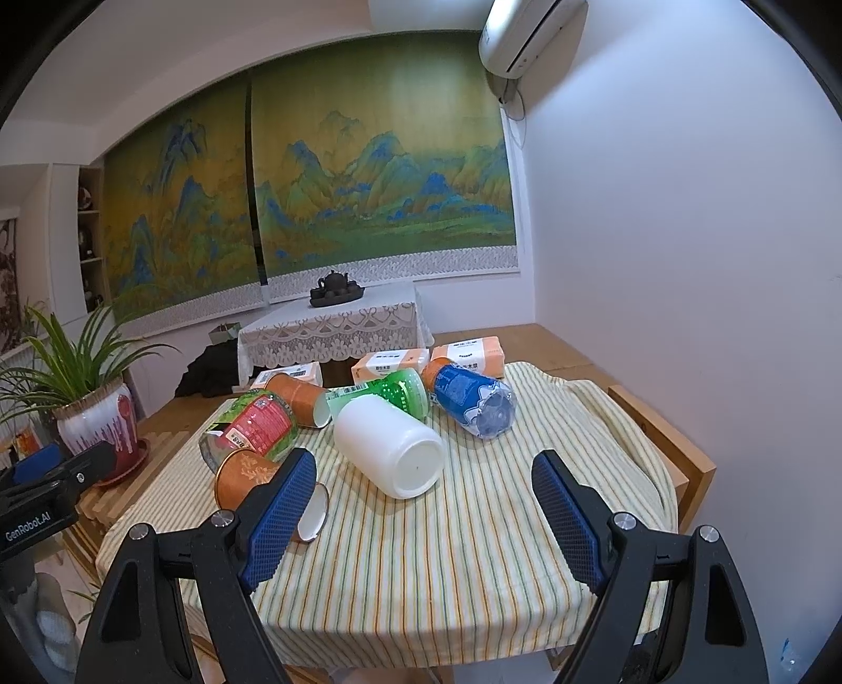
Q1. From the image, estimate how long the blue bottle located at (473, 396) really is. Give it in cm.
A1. 10.3 cm

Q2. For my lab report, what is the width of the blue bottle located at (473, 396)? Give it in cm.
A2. 6.2 cm

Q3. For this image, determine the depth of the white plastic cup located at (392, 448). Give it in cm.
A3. 25.6 cm

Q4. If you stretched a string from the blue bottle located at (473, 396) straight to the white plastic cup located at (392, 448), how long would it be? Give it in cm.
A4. 12.0 cm

